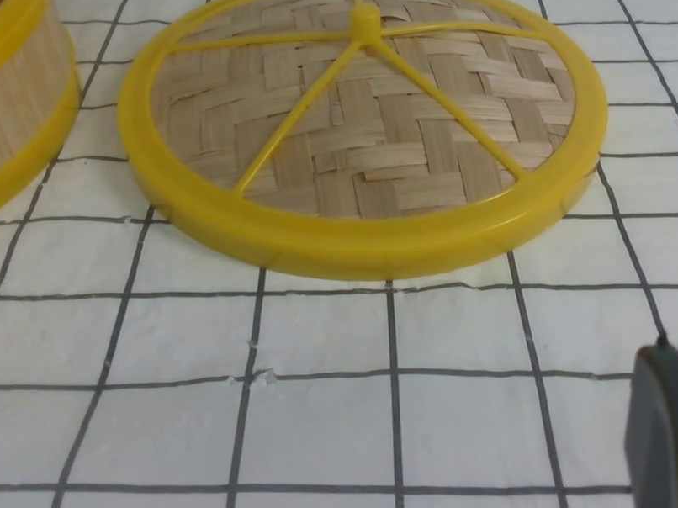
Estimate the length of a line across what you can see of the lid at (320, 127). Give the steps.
True span ≈ 20.9 cm
Endpoints: (119, 127), (606, 127)
Span in the image = 606 - 119 = 487 px
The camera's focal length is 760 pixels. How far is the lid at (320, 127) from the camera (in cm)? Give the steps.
Depth = focal length · true span / span in the image = 760 · 20.9 / 487 = 32.6 cm
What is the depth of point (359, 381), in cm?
25.6
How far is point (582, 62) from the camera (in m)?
0.364
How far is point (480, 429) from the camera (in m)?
0.243
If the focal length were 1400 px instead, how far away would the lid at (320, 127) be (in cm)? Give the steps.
Depth = focal length · true span / span in the image = 1400 · 20.9 / 487 = 60.1 cm
